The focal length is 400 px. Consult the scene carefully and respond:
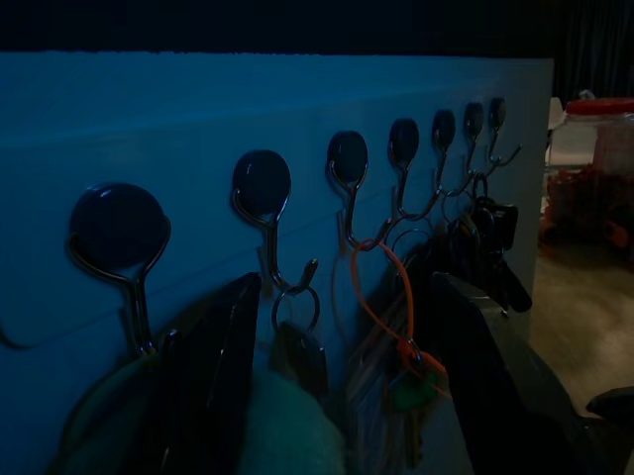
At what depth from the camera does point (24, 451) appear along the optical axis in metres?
0.08

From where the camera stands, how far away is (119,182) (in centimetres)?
8.7

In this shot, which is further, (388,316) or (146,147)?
(388,316)

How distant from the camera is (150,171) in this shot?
9.2 centimetres

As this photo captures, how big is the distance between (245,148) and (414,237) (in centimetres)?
11.7

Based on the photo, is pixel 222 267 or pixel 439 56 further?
pixel 439 56

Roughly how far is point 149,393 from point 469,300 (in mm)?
76

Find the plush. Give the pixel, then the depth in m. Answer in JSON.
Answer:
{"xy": [288, 427], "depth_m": 0.089}

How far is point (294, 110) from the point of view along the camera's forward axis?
12.5 centimetres

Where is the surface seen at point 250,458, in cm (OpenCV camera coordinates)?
(-1.4, 4.6, 8.1)

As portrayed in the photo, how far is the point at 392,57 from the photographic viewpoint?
0.16 m

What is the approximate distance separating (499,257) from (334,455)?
199 millimetres

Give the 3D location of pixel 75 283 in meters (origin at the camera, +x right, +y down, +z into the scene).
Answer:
(-0.051, 0.010, 0.084)

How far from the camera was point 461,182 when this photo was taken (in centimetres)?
23.8

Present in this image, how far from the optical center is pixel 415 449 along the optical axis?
0.620 feet

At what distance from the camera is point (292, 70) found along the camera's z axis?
4.83 inches

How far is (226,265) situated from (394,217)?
0.10 m

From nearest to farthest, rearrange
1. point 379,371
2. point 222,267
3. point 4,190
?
point 4,190 < point 222,267 < point 379,371
